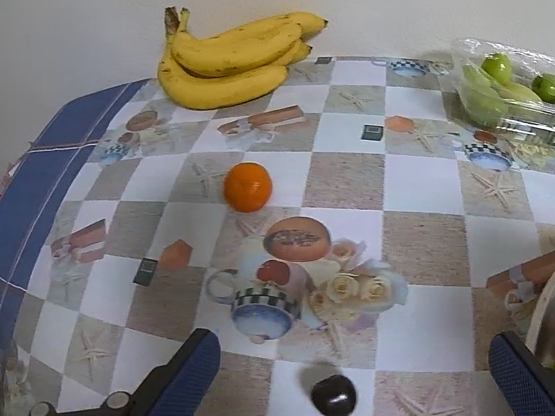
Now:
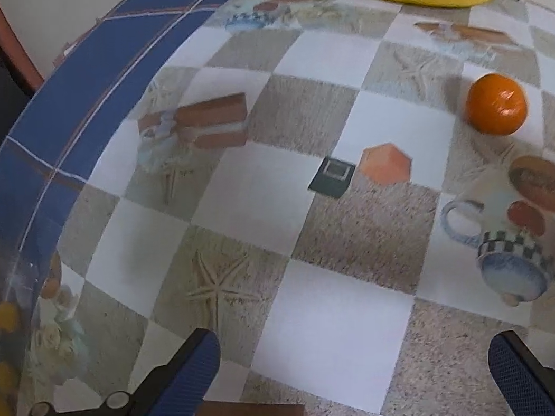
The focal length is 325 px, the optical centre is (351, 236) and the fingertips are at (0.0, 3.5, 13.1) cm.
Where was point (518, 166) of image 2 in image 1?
[273, 231]
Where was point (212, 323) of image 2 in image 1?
[90, 372]
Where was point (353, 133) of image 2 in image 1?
[159, 237]
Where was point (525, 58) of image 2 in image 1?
[307, 126]
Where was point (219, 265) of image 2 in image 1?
[92, 336]
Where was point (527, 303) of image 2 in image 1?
[272, 340]
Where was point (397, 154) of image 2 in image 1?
[183, 247]
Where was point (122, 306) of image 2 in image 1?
[50, 368]
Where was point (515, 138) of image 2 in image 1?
[272, 207]
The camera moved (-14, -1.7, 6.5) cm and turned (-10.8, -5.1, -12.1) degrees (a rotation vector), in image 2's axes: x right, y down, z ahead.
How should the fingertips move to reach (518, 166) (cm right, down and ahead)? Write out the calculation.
In image 1: (273, 231)
Lens distortion: too large to triangulate
Estimated depth ~ 18.6 cm
Right of the camera ~ 10.7 cm
Down from the camera ~ -4.5 cm
Offset = (right, down, depth) - fingertips = (10.7, -4.5, 18.6) - (0.0, 3.5, 13.1) = (10.7, -8.0, 5.5) cm
Between the fingers? no
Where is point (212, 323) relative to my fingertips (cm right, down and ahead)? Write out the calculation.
In image 1: (90, 372)
Lens distortion: too large to triangulate
Estimated depth ~ 15.4 cm
Right of the camera ~ -7.3 cm
Down from the camera ~ 4.5 cm
Offset = (right, down, depth) - fingertips = (-7.3, 4.5, 15.4) - (0.0, 3.5, 13.1) = (-7.3, 1.0, 2.3) cm
Between the fingers? no
